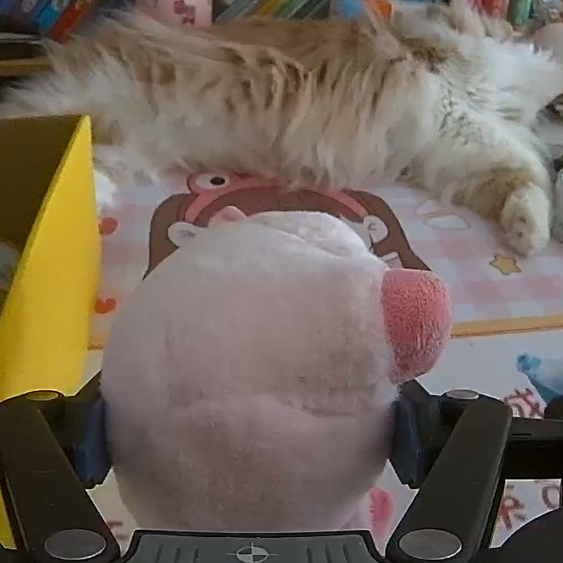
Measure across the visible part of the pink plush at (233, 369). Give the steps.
Physical size ~ 6.0 cm
Edges: (102, 363), (409, 379)
Size in the image = sqrt((409 - 102)**2 + (379 - 363)**2) = 307 px
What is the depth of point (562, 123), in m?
0.533
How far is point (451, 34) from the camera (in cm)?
56.0
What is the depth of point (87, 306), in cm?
34.9
